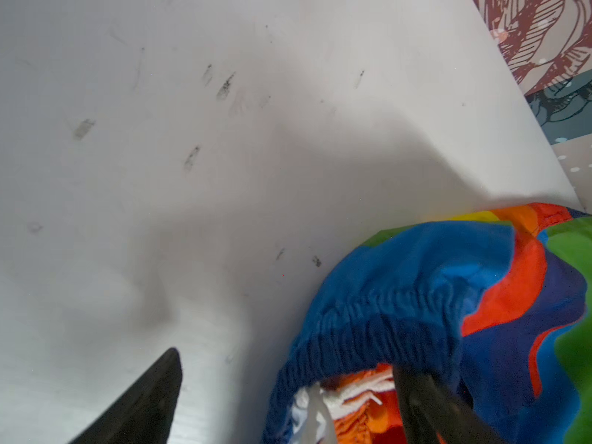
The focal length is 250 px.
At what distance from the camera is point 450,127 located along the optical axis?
20.7cm

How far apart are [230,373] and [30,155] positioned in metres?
0.12

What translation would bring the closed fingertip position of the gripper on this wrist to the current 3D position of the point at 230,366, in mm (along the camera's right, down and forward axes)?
(-28, 17, 27)

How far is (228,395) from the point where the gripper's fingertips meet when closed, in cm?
5.0

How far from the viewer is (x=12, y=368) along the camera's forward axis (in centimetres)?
8.5

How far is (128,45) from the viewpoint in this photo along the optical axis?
0.325 ft

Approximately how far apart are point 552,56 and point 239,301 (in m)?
0.39

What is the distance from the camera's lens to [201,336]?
116mm

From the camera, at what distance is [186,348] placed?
113 mm

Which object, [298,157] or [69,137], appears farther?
[298,157]

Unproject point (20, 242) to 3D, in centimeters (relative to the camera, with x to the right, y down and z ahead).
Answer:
(-9.8, 0.7, 8.5)

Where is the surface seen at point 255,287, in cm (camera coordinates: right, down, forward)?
(-2.1, 3.1, 12.8)

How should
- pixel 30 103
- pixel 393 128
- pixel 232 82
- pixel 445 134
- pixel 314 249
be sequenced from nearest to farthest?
pixel 30 103, pixel 232 82, pixel 314 249, pixel 393 128, pixel 445 134

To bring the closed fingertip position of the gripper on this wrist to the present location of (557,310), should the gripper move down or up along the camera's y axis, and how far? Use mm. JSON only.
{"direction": "down", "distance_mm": 22}

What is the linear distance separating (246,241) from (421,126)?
0.16 metres

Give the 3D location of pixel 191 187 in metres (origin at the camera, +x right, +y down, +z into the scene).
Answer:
(-0.048, -0.015, 0.112)

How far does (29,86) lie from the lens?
8.5 centimetres

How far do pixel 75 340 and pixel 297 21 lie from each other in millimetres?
176

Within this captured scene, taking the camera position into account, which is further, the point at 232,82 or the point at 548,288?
the point at 548,288

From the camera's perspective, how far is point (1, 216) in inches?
3.23

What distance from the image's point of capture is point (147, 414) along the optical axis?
0.07m

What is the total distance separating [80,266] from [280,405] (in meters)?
0.10

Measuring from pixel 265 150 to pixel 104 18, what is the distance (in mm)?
81

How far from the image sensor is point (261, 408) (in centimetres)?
13.1

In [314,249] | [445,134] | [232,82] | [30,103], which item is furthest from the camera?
[445,134]

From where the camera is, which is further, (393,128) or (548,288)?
(548,288)

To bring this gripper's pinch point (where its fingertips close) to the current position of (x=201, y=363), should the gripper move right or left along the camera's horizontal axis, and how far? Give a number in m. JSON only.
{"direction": "left", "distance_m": 0.039}
